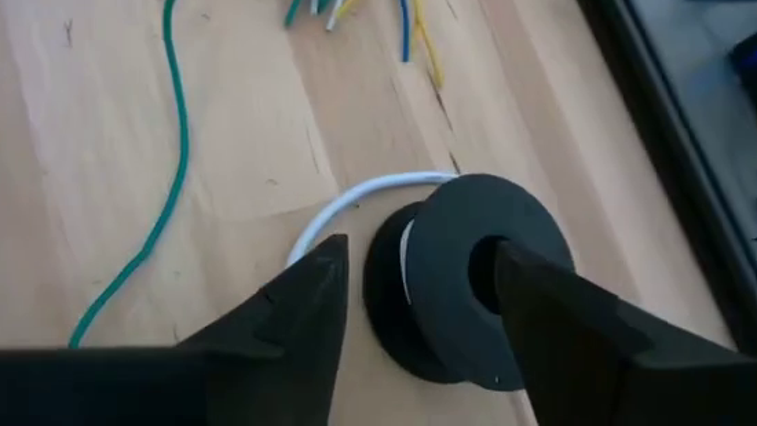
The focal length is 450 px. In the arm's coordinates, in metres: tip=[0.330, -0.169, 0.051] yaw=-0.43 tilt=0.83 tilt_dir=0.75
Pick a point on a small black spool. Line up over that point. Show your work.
Small black spool: pixel (438, 327)
Where the gripper would land: (390, 272)
Error right in the picture ≈ 0.015 m
Error up in the picture ≈ -0.015 m
Picture right, in the arm's axes = (cos(yaw), sin(yaw)) = (cos(-0.43), sin(-0.43)) = (0.909, -0.417)
Picture up, in the arm's axes = (-sin(yaw), cos(yaw)) = (0.417, 0.909)
Move = error right × picture right + error up × picture up = 0.015 × (0.909, -0.417) + (-0.015) × (0.417, 0.909) = (0.007, -0.020) m
Goal = tip + move = (0.330, -0.169) + (0.007, -0.020) = (0.337, -0.189) m
Length of the move = √(0.007² + (-0.020)²) = 0.021 m
Already lined up (within 0.02 m)? 0.021 ≥ 0.02, so no
